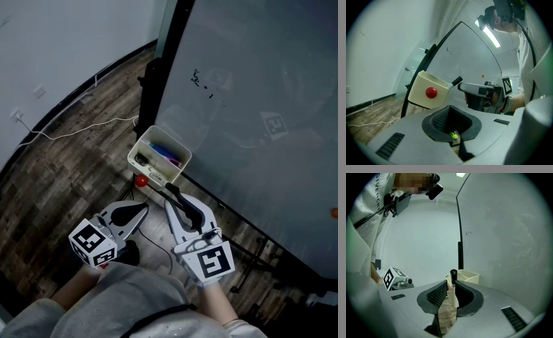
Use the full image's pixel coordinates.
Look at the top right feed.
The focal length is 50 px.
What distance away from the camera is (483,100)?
0.530ft

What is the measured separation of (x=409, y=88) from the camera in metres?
0.18

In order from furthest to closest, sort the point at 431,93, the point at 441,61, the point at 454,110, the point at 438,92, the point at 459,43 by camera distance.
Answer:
the point at 459,43, the point at 441,61, the point at 438,92, the point at 431,93, the point at 454,110

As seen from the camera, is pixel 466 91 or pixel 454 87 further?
pixel 454 87

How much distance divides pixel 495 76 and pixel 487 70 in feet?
0.96

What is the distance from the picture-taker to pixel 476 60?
0.38 metres

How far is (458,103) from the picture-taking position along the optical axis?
0.30 metres

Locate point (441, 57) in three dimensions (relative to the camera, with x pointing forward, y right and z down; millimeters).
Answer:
(258, -46, -142)

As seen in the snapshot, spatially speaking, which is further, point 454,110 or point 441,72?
point 441,72

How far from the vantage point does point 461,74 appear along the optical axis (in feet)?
1.02

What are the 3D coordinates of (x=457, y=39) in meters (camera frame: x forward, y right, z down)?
(0.301, 0.057, -0.334)

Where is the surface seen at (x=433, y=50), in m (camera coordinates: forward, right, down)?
(0.234, -0.088, -0.181)

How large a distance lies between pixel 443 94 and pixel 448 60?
21.1 centimetres

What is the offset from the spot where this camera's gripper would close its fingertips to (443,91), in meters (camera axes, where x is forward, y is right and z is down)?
(0.040, -0.027, -0.027)

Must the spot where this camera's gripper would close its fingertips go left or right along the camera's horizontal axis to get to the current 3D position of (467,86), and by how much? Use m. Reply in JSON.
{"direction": "right", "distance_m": 0.047}

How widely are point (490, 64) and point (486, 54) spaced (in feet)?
0.49

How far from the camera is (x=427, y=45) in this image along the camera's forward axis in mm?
1602

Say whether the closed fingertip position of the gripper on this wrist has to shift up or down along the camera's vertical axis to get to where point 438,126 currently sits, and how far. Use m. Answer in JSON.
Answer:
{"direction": "down", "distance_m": 0.019}

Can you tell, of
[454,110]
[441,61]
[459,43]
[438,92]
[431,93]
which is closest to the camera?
[454,110]

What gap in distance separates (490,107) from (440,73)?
0.26 metres

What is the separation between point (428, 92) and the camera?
0.384 feet

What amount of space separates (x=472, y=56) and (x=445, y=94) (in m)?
0.39

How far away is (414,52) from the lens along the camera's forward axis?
4.272 feet

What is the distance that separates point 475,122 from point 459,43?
437mm

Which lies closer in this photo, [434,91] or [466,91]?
[434,91]

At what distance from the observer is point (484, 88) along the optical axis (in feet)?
0.41

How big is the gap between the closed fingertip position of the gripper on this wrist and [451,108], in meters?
0.01
